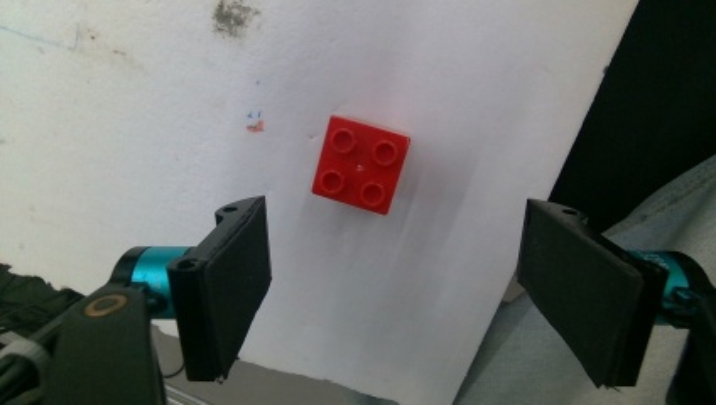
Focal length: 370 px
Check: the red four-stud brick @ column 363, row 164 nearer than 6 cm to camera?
no

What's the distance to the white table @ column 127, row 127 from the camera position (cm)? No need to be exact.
19 cm

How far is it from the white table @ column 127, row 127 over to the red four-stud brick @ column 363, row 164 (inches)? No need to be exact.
5 in

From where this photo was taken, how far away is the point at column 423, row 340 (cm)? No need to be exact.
19 cm

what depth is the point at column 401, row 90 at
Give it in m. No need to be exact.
0.17 m

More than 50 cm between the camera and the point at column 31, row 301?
no

